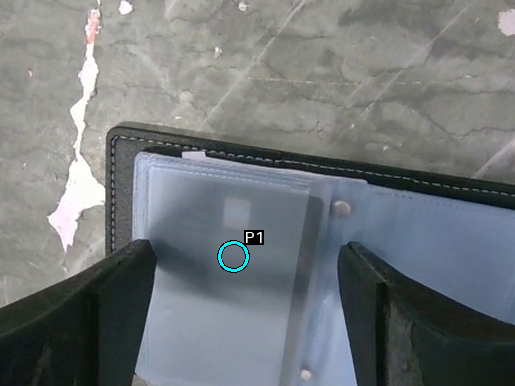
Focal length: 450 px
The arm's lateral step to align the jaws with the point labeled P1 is 0.7 cm to the left.
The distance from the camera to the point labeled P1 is 15.0 cm.
